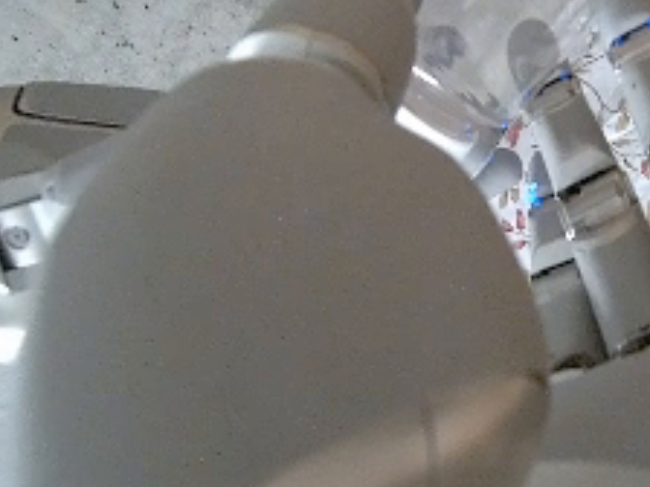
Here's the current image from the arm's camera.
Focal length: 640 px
**Question:** Could you estimate how far the surface at column 108, row 33 is from the camera in cm?
**Answer:** 77.7 centimeters

**Question:** If I'm looking through this camera, how far away is the surface at column 210, row 7 in cm?
**Answer:** 77.5 centimeters

**Question:** How far apart are the surface at column 126, row 15 and the surface at column 108, row 33 in real space, point to point in cm?
**Answer:** 2.6 centimeters

**Question:** What depth would a depth sensor at the camera report for the surface at column 126, row 15 in cm?
**Answer:** 76.7 centimeters

**Question:** Give me the range from the camera to the surface at column 152, row 39. (in cm)
**Answer:** 78.8 centimeters

**Question:** Is the surface at column 163, row 82 less than 40 centimeters away from where the picture was taken? Return a boolean.
**Answer:** false

**Question:** If I'm looking through this camera, how far away is the surface at column 178, row 62 in cm?
**Answer:** 80.7 centimeters

